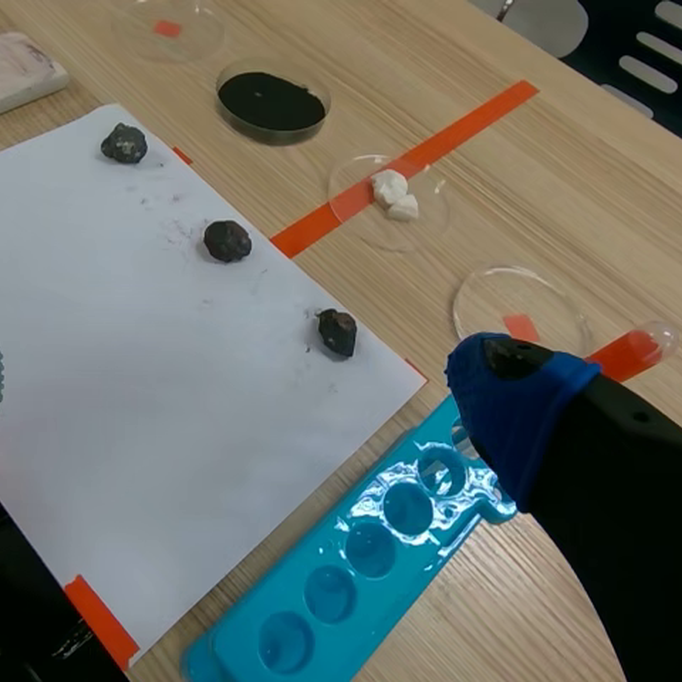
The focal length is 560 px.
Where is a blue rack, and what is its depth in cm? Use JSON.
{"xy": [405, 503], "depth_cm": 27.2}
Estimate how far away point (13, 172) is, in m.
0.357
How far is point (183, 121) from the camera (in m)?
0.407
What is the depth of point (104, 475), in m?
0.271
